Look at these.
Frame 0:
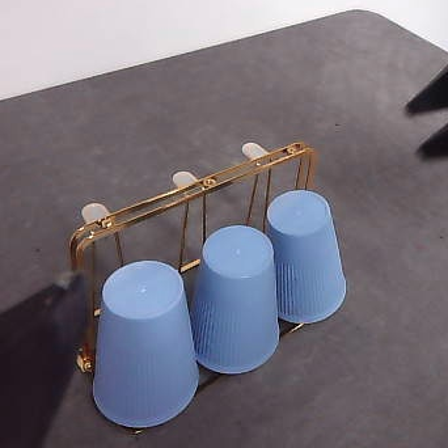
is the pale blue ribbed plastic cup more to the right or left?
left

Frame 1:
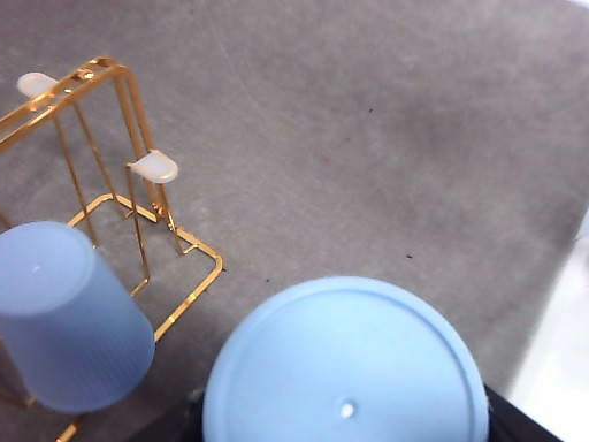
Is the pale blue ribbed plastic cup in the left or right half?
left

